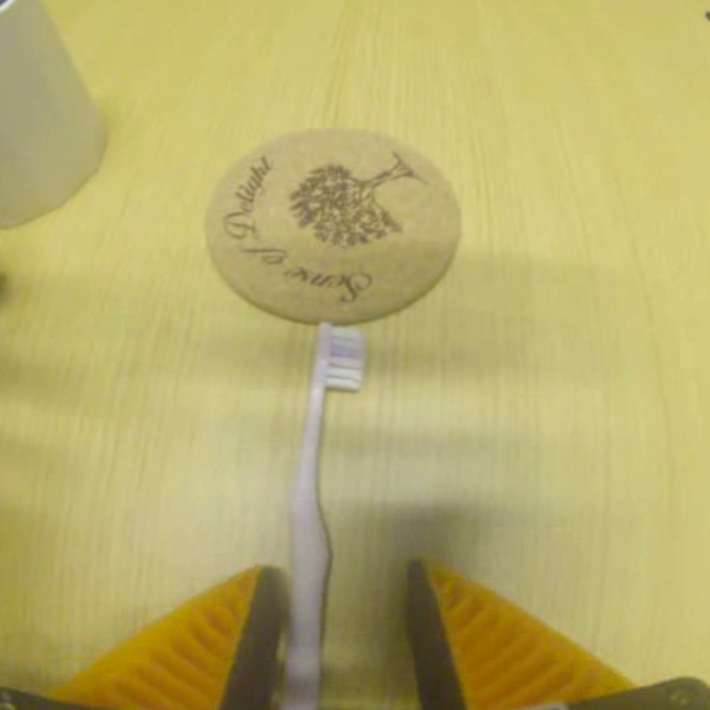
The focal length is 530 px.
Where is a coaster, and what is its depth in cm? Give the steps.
Position in the image: (330, 207)
Opposite edges: (207, 226), (458, 226)
Apparent size = 458 − 207 = 251 px
Real size ≈ 9.1 cm
Distance from the camera = focal length × real size / apparent size = 530 × 9.1 / 251 = 19.2 cm
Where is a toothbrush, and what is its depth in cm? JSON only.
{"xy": [338, 356], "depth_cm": 16.8}
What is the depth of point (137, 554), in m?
0.149
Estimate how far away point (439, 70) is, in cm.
22.5
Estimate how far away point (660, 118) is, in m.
0.215
